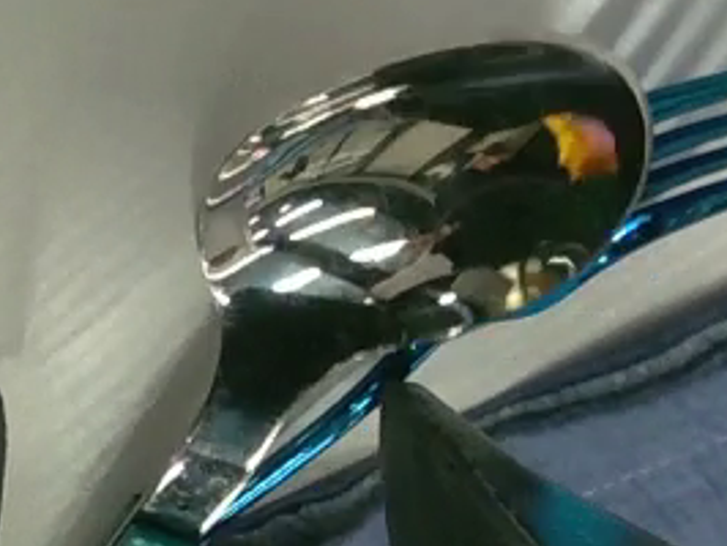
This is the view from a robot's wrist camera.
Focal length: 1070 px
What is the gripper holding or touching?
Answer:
Unclear; a dark pointed tip is by the cutlery
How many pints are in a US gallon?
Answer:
There are 8 US pints in a US gallon.
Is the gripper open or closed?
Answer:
It's not clear from this view whether the gripper is open or closed.
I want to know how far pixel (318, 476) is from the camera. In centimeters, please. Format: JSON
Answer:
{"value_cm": 16.2}
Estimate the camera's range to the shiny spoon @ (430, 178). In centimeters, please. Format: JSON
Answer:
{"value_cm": 11.5}
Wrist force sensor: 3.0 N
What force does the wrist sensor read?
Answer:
3.0 N
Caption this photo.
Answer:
Shiny spoon over a blue metallic fork
